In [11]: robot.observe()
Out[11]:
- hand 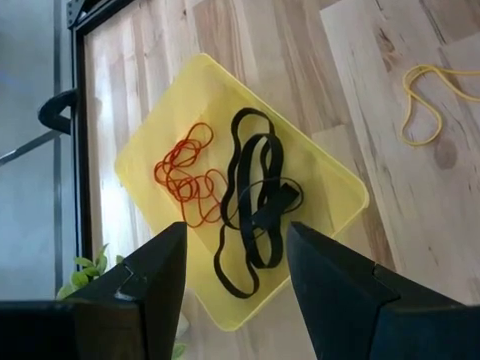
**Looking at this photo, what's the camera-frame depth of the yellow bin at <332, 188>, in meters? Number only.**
0.344

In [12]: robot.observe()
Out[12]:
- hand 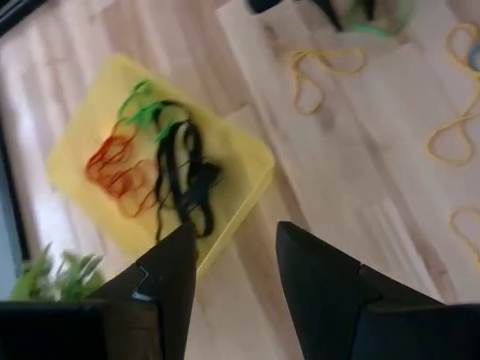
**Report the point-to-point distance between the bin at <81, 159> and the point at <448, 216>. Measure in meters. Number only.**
0.464

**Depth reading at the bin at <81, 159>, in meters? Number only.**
0.464

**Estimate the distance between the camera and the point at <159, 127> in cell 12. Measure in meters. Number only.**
0.429

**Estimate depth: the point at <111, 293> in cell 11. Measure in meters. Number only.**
0.059

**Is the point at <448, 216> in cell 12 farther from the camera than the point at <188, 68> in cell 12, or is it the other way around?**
point at <188, 68> in cell 12

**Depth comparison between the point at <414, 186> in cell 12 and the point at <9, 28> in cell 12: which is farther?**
point at <9, 28> in cell 12

